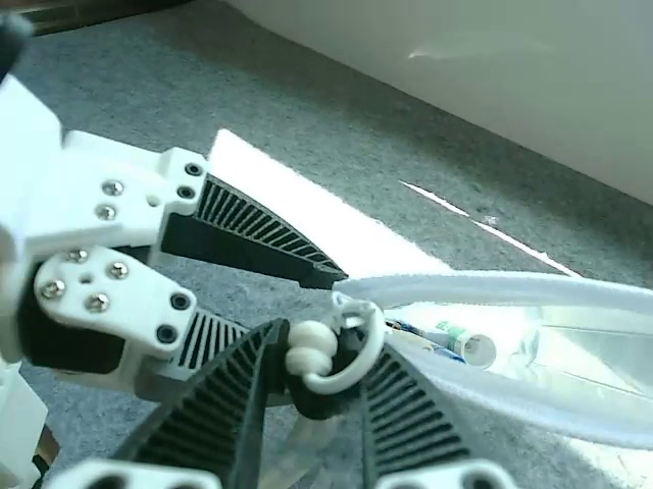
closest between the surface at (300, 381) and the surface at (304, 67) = the surface at (300, 381)
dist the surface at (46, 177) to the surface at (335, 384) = 9.4 centimeters
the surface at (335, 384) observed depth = 10.9 centimeters
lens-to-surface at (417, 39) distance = 55.2 centimeters
